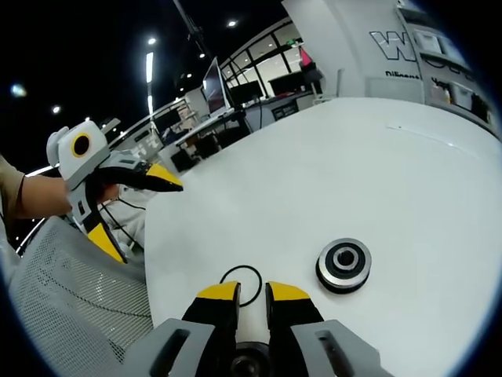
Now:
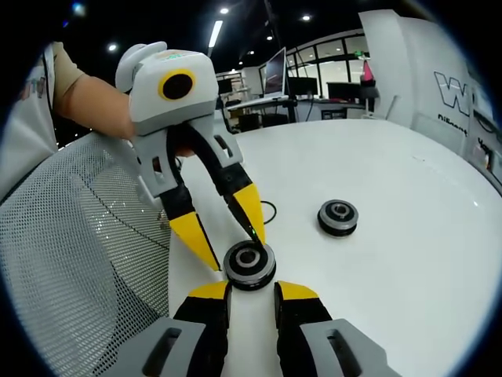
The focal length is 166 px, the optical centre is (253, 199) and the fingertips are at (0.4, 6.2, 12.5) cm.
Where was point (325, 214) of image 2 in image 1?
[327, 271]
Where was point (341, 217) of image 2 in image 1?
[349, 271]
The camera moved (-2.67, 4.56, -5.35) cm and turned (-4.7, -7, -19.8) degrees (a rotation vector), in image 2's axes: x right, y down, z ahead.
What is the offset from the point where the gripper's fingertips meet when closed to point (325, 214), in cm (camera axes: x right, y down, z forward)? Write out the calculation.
Same point in image 1: (327, 271)
Lens distortion: too large to triangulate
Depth ≈ 15.1 cm
Right of the camera ≈ 7.0 cm
Down from the camera ≈ 1.5 cm
Offset = (right, down, depth) - fingertips = (7.0, 1.5, 15.1) - (0.4, 6.2, 12.5) = (6.6, -4.7, 2.6) cm
If I closed now, would that point be between the fingertips? no
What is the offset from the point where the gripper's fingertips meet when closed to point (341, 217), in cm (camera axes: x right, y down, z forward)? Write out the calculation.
Same point in image 1: (349, 271)
Lens distortion: too large to triangulate
Depth ≈ 14.4 cm
Right of the camera ≈ 8.6 cm
Down from the camera ≈ 1.7 cm
Offset = (right, down, depth) - fingertips = (8.6, 1.7, 14.4) - (0.4, 6.2, 12.5) = (8.2, -4.5, 1.9) cm
If I closed now, would that point be between the fingertips? no
